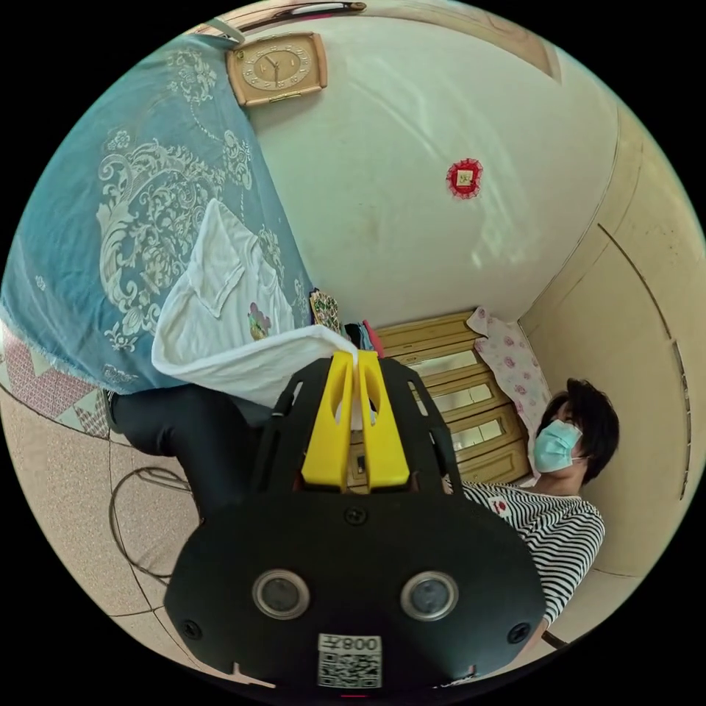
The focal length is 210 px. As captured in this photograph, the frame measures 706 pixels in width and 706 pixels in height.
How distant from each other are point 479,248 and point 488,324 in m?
1.120

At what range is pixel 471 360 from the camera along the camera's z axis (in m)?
2.280

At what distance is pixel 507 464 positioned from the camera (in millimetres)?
1810

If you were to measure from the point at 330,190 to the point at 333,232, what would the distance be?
330 millimetres

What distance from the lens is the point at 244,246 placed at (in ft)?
1.927

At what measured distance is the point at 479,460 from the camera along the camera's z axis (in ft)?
6.207

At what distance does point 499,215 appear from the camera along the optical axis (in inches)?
50.24

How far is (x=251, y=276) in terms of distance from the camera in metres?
0.623

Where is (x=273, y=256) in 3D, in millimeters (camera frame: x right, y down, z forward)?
(-395, -506, 898)

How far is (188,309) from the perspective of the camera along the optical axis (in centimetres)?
32.3

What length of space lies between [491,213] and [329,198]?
4.433 feet

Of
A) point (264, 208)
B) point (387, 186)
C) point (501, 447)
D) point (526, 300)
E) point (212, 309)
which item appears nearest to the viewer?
point (212, 309)

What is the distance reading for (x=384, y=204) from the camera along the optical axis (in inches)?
47.04

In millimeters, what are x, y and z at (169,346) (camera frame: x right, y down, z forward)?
(-323, -24, 274)

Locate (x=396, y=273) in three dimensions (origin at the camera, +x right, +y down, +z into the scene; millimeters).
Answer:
(397, -813, 1831)

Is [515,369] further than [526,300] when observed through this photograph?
No

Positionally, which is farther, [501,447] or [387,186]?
[501,447]

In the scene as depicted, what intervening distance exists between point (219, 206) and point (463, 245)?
191.9cm

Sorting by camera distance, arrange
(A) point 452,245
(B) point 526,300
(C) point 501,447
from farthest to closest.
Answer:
1. (B) point 526,300
2. (C) point 501,447
3. (A) point 452,245

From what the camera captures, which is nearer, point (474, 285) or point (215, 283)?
point (215, 283)

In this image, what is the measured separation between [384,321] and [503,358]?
1.584 meters

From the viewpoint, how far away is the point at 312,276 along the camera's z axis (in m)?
1.701

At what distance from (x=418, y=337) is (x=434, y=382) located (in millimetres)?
581
